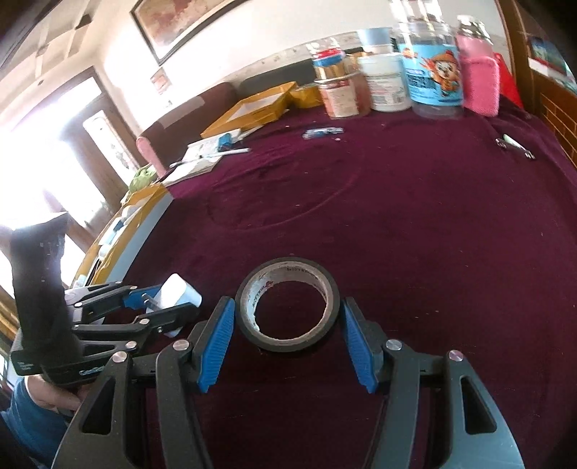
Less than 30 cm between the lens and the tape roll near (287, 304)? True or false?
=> true
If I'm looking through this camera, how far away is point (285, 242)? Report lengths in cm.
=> approximately 19.8 cm
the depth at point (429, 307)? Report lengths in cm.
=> approximately 11.3 cm
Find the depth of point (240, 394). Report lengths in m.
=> approximately 0.119 m
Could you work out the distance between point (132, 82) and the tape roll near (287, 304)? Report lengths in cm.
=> approximately 333.9 cm
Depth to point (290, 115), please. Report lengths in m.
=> approximately 0.461 m
